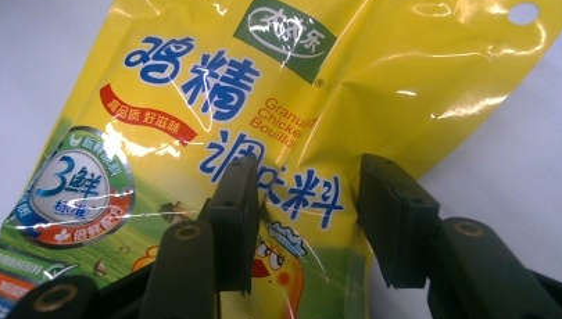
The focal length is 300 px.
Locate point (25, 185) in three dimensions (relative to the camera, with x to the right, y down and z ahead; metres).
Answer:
(-0.105, 0.011, 0.124)

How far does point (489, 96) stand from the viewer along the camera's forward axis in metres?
0.09

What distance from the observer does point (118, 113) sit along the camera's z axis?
0.336 feet

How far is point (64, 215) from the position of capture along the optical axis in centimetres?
9.7

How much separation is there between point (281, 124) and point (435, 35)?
53 mm

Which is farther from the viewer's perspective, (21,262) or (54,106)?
(54,106)

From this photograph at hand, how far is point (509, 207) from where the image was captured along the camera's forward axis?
104 millimetres

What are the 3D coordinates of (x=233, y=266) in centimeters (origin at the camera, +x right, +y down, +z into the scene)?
(-1.1, 2.4, 6.8)

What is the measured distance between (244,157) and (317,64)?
0.134 ft

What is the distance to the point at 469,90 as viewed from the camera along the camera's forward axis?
0.09 meters

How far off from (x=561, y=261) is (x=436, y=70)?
79 mm

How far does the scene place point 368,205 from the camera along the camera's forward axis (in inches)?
3.23

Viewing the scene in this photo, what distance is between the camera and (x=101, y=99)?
104 millimetres

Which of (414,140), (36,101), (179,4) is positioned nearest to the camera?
(414,140)

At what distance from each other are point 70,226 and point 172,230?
0.179 ft

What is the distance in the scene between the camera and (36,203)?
3.89 inches

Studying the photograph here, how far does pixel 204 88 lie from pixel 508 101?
110 mm

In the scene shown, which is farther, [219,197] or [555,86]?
[555,86]

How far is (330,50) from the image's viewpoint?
10.5cm

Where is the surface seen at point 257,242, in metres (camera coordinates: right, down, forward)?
(-0.007, 0.025, 0.092)

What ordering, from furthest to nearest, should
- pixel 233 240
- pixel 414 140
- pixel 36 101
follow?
pixel 36 101, pixel 414 140, pixel 233 240

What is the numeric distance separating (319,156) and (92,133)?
0.08 metres

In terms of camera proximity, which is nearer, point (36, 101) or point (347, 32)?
point (347, 32)
